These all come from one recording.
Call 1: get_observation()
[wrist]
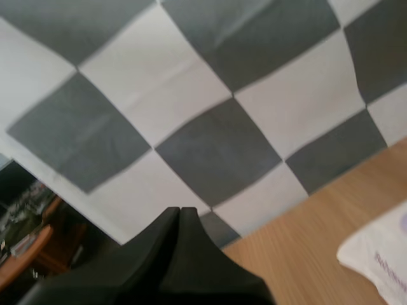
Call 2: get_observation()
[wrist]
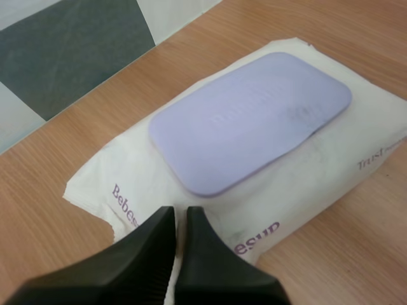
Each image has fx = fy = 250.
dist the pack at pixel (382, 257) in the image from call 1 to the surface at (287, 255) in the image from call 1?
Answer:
14.3 centimeters
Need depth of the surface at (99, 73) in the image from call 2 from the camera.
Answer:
28.0 centimeters
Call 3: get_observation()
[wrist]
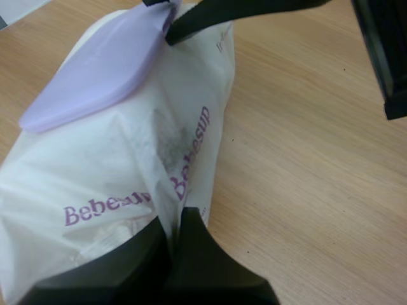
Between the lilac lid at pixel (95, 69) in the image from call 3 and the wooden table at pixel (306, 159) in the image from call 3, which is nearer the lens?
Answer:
The lilac lid
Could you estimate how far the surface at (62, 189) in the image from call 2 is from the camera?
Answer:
22.7 centimeters
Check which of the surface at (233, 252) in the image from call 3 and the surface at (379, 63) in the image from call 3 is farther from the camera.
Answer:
The surface at (233, 252) in the image from call 3
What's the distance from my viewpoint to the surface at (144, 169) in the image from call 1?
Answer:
47.3 centimeters
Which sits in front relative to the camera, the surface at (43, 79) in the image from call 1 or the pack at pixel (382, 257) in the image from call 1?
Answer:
The pack at pixel (382, 257) in the image from call 1
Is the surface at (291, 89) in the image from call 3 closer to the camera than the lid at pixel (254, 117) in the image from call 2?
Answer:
No
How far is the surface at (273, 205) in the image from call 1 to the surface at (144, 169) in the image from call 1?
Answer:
28.0 centimeters
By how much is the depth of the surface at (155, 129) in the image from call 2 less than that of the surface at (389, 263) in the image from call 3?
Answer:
3.9 centimeters
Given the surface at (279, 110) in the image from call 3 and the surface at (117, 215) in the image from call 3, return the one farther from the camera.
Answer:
The surface at (279, 110) in the image from call 3
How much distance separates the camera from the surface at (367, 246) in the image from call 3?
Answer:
18.9 centimeters
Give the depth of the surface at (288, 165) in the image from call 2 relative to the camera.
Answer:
13.0 centimeters
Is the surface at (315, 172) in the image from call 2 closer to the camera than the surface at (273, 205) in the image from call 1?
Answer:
Yes
